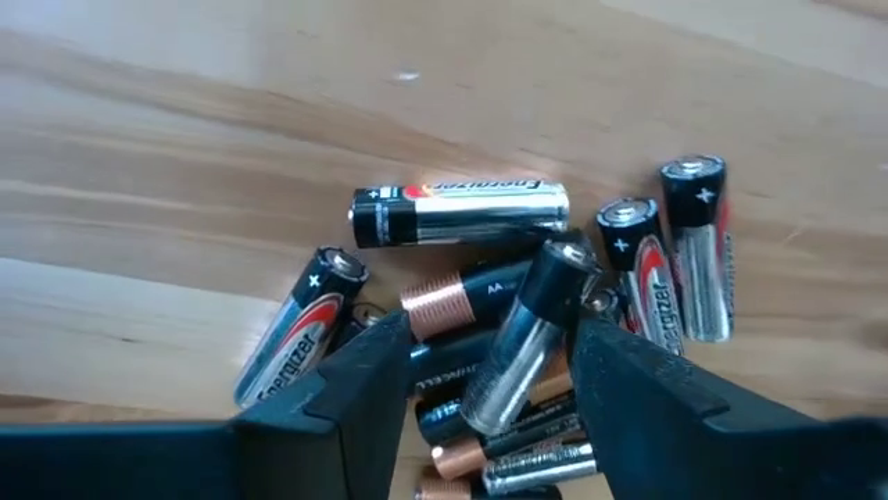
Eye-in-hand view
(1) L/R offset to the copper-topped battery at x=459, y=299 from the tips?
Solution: left 0.8 cm
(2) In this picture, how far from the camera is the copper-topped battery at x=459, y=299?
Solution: 11.1 cm
